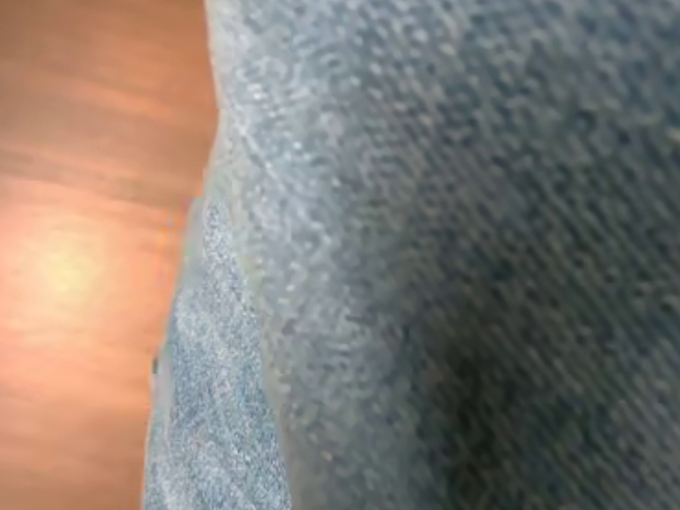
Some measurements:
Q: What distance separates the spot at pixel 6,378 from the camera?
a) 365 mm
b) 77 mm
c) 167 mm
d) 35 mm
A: a
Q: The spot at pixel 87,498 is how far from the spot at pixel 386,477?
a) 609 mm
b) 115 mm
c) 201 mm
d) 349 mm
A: d
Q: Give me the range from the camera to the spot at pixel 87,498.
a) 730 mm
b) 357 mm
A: b
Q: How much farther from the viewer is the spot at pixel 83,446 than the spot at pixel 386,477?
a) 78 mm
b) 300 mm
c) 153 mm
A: b
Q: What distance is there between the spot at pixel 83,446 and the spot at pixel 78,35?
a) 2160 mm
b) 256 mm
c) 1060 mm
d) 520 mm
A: b
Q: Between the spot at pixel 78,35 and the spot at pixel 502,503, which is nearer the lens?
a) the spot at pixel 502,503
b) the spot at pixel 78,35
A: a
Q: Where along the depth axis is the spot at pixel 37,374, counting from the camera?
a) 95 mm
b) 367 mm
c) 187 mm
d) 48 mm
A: b
